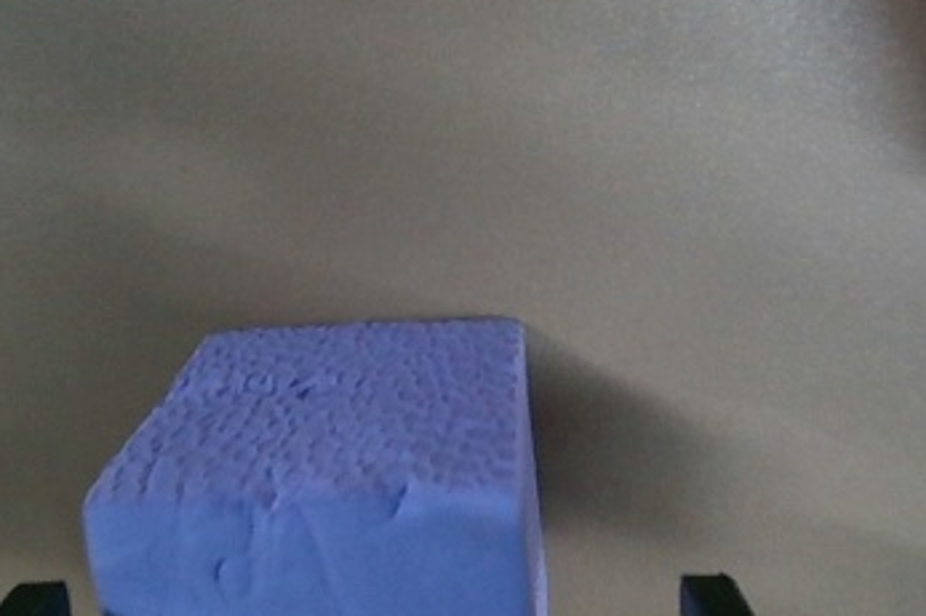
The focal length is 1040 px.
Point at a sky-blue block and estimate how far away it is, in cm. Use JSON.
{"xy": [313, 534], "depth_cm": 12.4}
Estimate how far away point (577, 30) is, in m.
0.17
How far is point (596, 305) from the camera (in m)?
0.18
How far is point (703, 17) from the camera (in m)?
0.17
